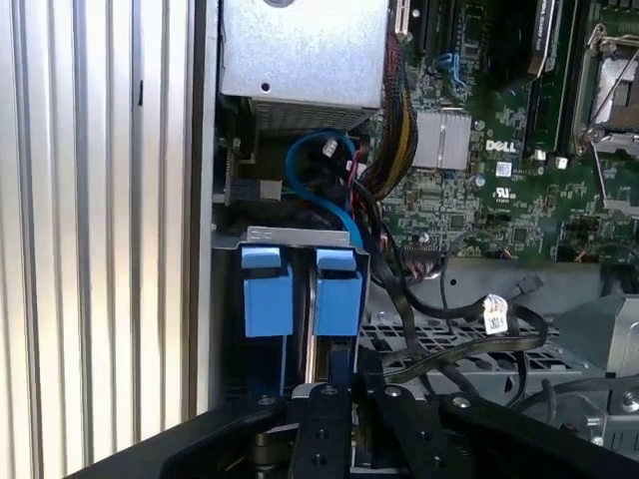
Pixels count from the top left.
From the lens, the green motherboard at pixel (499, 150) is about 315 millimetres away.
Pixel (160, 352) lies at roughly 327 millimetres from the camera.
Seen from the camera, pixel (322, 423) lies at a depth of 94 millimetres.
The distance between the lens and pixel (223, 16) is 143 millimetres.
